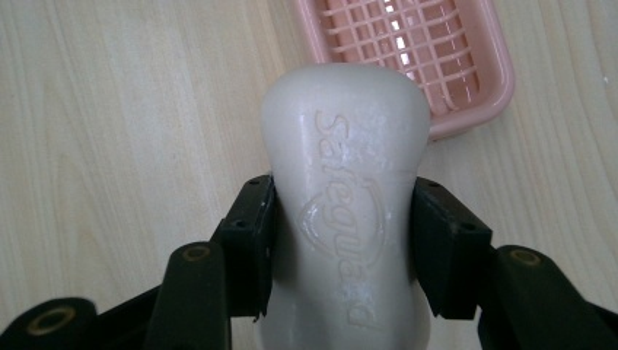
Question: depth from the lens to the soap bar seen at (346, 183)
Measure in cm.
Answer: About 8.0 centimetres.

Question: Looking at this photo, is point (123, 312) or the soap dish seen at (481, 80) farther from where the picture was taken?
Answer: The soap dish seen at (481, 80).

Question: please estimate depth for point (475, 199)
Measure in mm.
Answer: About 172 millimetres.

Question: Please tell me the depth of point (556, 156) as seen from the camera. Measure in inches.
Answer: About 6.8 inches.

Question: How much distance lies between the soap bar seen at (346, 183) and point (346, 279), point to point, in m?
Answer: About 0.024 metres.

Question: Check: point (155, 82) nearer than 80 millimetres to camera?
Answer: No.

